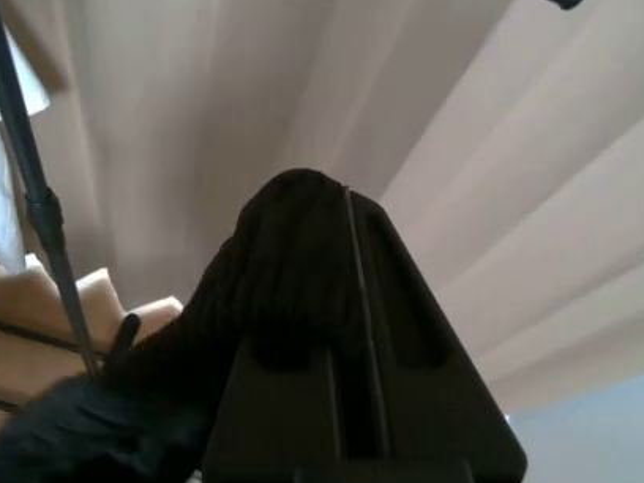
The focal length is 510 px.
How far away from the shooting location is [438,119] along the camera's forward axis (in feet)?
1.88

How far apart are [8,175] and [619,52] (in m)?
0.83

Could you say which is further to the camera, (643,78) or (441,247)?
(441,247)

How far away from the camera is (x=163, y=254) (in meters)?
1.05

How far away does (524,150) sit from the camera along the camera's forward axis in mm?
607

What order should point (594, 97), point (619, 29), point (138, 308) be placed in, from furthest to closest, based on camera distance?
1. point (138, 308)
2. point (594, 97)
3. point (619, 29)

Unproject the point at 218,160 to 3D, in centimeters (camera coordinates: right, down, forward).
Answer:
(-15.1, -11.9, 74.6)

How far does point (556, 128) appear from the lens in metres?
0.57

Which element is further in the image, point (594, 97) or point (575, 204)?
point (575, 204)

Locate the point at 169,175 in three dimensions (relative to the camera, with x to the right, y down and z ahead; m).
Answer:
(-0.247, -0.107, 0.826)

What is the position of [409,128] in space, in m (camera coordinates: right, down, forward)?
(0.100, -0.131, 0.603)

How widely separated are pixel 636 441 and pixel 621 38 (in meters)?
0.79

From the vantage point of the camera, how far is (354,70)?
0.56 meters

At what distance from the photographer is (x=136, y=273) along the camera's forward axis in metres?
1.09

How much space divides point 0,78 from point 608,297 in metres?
0.86

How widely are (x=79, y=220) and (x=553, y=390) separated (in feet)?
3.55

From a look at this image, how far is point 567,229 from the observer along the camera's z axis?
28.23 inches

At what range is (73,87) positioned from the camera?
0.70m

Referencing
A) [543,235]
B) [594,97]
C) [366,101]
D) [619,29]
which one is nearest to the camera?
[619,29]

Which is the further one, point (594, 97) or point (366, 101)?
point (366, 101)

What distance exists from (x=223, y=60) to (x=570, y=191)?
1.476 ft

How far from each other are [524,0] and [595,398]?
35.78 inches

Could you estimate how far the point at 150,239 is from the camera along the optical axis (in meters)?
0.98
